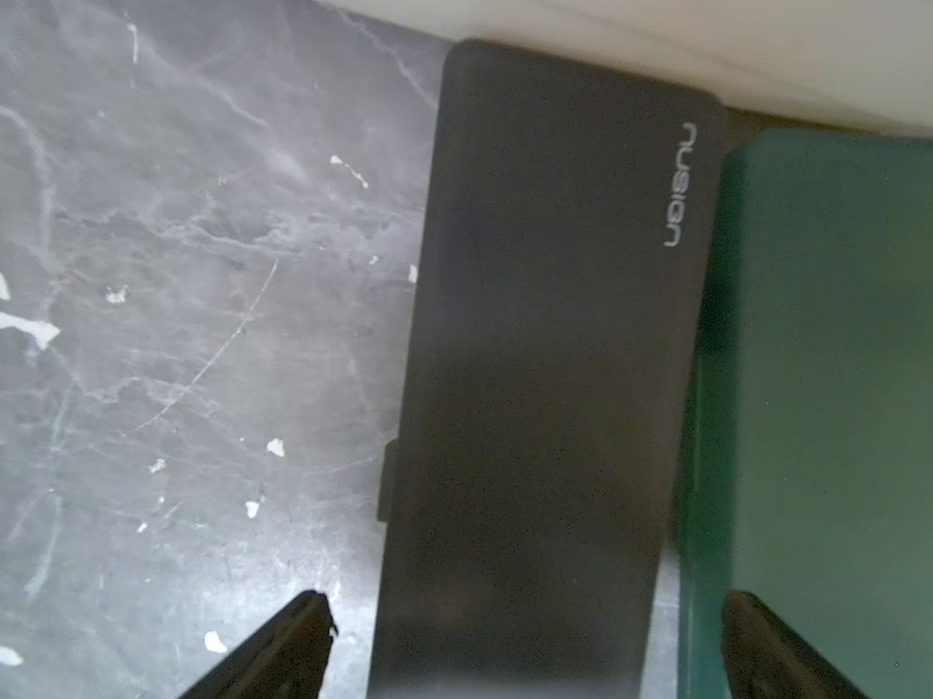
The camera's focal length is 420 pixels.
Estimate the left/right move needed to align the gripper with the black pencil case at x=549, y=387. Use inches. Answer in a sentence.
=> The side offset from the fingertips to the black pencil case at x=549, y=387 works out to 0.3 in to the right.
Figure out the three-component gripper-frame offset to the green case at x=839, y=420. Use inches. Answer in a sentence.
=> The arm brings its fingertips to the green case at x=839, y=420 by translating the gripper 3.4 in to the right, 1.1 in up and 1.3 in forward.
How much more forward travel do the fingers need to be level with the black pencil case at x=549, y=387 in inches? Answer in a sentence.
=> The forward distance from the fingertips along the approach axis to the black pencil case at x=549, y=387 is 1.2 in.
What vertical offset, in the gripper frame, lies between the black pencil case at x=549, y=387 and the gripper's approach axis in inches? Answer in a sentence.
=> The end-effector-frame vertical offset from the gripper line to the black pencil case at x=549, y=387 comes out to 1.5 in up.
